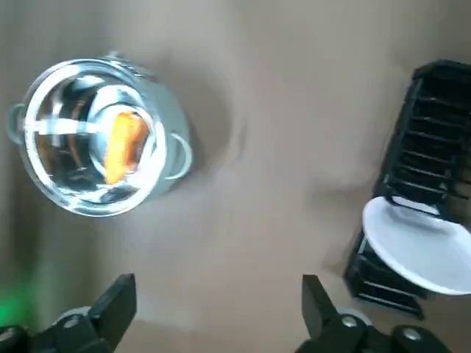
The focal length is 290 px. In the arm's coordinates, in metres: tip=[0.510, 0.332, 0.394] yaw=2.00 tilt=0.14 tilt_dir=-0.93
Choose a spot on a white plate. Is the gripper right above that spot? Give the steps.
White plate: at (427, 249)
Where the gripper would land: (260, 176)
Offset right in the picture ≈ 0.264 m
Offset up in the picture ≈ -0.101 m
Picture right, in the arm's axes = (cos(yaw), sin(yaw)) = (cos(2.00), sin(2.00)) = (-0.416, 0.909)
Picture up, in the arm's axes = (-sin(yaw), cos(yaw)) = (-0.909, -0.416)
Move = offset right × picture right + offset up × picture up = 0.264 × (-0.416, 0.909) + (-0.101) × (-0.909, -0.416) = (-0.018, 0.282) m
New position = tip + move = (0.510, 0.332) + (-0.018, 0.282) = (0.492, 0.614) m
Distance to move = √((-0.018)² + 0.282²) = 0.283 m
Lined up (within 0.02 m)? 0.283 ≥ 0.02, so no
